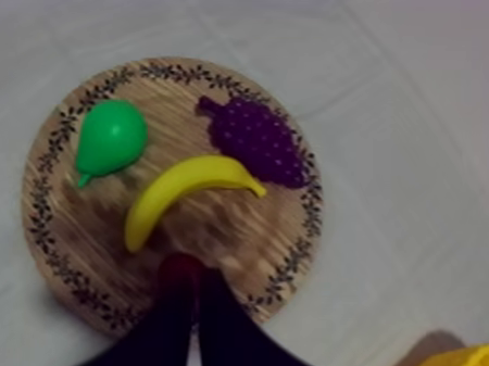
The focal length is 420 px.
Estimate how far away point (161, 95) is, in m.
0.440
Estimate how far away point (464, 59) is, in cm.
48.6
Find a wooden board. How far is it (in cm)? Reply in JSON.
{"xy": [251, 235], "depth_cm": 42.3}
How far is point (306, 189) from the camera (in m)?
0.438
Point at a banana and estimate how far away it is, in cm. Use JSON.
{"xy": [213, 171], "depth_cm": 39.9}
